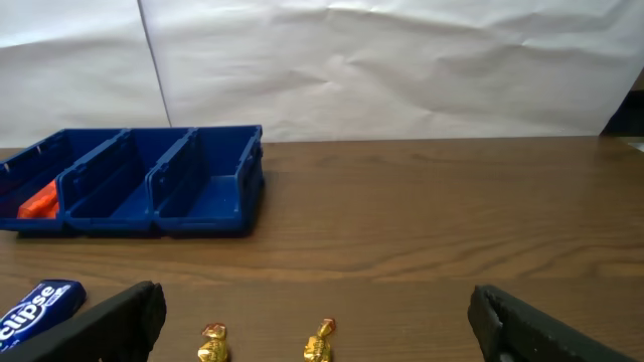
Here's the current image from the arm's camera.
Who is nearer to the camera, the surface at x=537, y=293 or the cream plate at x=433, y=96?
can't see any cream plate
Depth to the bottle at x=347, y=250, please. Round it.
bottle not found
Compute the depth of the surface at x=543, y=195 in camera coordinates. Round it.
0.44 m
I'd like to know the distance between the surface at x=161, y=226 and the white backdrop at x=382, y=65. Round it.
0.41 m
